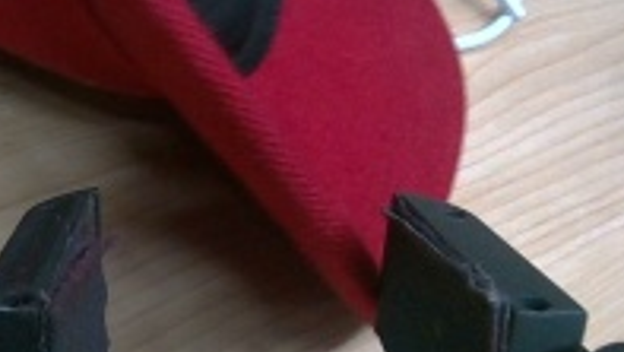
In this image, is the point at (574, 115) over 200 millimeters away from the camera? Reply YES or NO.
YES

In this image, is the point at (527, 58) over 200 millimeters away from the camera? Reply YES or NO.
YES

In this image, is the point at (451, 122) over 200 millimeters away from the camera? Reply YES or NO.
YES

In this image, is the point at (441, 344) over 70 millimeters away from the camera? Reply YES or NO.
YES

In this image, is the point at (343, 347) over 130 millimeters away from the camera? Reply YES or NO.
YES

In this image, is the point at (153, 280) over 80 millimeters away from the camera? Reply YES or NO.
YES

